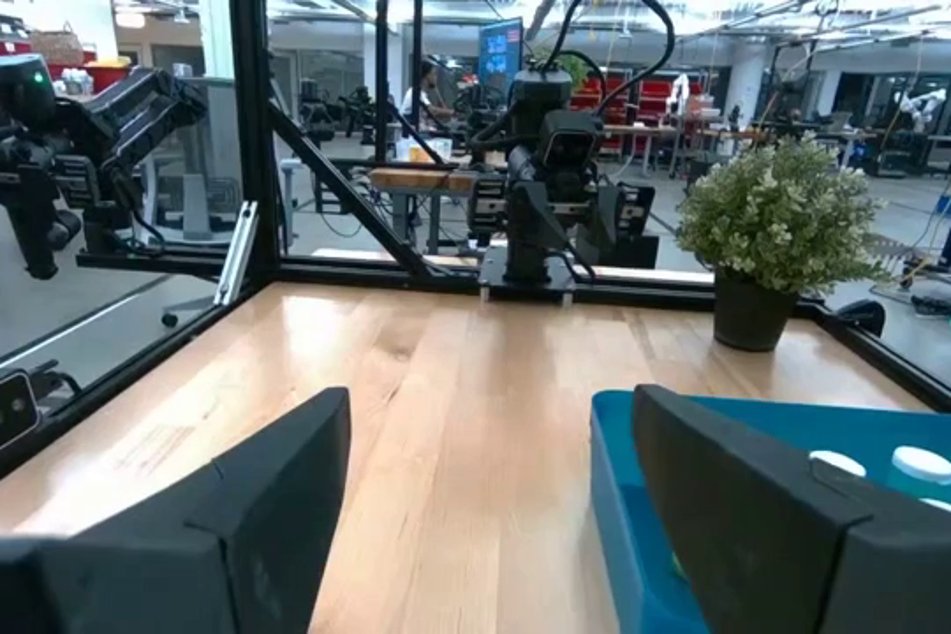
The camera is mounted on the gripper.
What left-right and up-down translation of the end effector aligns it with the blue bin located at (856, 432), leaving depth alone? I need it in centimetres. 25.4 centimetres right / 14.4 centimetres down.
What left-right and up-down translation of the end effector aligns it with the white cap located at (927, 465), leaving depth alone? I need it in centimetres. 25.3 centimetres right / 13.0 centimetres down.
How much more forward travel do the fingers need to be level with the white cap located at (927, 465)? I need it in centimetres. 16.9 centimetres.
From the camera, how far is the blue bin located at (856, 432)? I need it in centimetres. 36.9 centimetres.
